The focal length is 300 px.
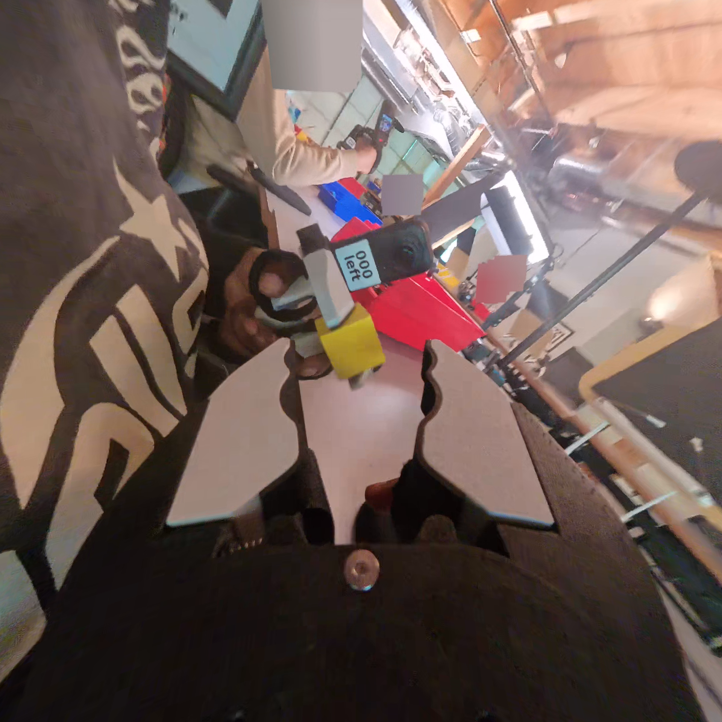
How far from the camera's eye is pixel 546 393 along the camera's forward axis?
5.976ft

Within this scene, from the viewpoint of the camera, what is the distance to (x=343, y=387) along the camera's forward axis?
31.4 cm

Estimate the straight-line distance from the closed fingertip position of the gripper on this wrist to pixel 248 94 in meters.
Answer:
0.91

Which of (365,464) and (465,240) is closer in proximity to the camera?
(365,464)

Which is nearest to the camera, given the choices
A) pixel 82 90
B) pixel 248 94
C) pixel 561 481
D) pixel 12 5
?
pixel 561 481

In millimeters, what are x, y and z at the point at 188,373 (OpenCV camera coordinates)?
(-103, 8, 181)

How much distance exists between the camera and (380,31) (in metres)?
4.76

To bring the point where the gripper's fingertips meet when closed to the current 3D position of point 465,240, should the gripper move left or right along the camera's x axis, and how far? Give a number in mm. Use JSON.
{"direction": "right", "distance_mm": 991}

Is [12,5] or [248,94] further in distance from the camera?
[248,94]

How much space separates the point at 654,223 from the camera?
12.285 ft

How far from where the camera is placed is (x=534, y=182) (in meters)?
4.98

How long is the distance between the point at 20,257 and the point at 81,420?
5.6 centimetres

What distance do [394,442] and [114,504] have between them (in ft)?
0.85

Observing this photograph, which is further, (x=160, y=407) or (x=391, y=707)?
(x=160, y=407)

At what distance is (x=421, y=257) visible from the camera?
25.2 cm

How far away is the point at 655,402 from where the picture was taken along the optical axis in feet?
1.84

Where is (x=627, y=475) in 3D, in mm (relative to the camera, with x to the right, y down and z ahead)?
(1268, 547, 1442)

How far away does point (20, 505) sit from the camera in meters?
0.08

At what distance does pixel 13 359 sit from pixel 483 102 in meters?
5.77

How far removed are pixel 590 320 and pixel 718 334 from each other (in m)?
4.93

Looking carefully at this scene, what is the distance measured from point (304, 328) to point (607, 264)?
238.53 inches

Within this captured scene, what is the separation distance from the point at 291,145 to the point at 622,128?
4314 millimetres

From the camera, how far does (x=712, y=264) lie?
12.158ft

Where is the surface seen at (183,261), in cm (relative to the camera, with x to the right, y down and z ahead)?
(-10.5, -5.9, 17.9)

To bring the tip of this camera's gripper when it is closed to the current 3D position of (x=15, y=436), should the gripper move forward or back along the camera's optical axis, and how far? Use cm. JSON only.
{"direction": "back", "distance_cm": 5.8}

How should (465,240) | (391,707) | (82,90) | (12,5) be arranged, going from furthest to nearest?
(465,240) → (82,90) → (12,5) → (391,707)

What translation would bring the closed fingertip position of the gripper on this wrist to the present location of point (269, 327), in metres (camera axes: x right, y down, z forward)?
(-0.063, -0.015, 0.065)
